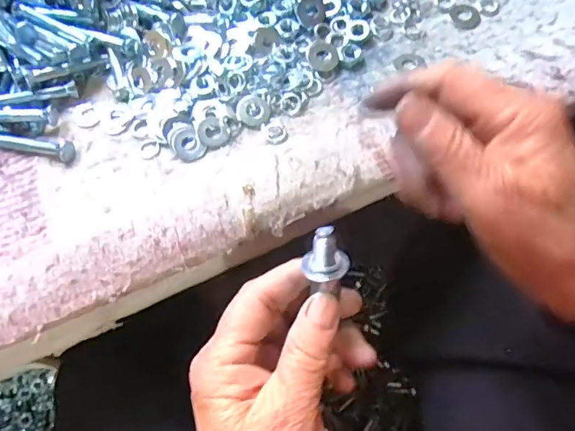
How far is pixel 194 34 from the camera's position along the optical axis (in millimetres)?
322

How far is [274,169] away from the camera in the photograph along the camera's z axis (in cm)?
28.3

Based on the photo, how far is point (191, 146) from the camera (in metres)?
0.293

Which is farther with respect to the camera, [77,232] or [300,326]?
[77,232]

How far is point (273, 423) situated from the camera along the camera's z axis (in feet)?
0.604

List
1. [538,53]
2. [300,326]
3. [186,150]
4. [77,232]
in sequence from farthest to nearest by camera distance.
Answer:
[538,53] > [186,150] > [77,232] > [300,326]

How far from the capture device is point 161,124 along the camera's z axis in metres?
0.298

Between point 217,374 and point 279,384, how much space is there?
1.07 inches

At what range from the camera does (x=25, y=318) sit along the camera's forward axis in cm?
24.9

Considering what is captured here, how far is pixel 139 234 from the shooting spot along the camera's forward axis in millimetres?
264

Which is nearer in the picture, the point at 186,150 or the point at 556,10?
the point at 186,150

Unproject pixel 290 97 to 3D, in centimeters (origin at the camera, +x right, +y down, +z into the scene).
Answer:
(0.1, -8.0, 31.1)

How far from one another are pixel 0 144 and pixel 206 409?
22.6cm

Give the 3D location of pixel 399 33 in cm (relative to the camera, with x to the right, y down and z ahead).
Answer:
(8.0, -13.1, 33.6)

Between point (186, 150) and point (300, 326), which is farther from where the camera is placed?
point (186, 150)

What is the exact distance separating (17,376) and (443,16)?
2.019 feet

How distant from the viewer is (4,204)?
0.907 feet

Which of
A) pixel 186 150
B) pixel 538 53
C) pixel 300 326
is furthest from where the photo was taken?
pixel 538 53

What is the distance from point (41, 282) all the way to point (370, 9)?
29.0cm

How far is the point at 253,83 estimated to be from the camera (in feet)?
1.021

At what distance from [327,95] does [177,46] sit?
109 mm

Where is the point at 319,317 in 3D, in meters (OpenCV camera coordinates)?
(0.014, 0.045, 0.204)
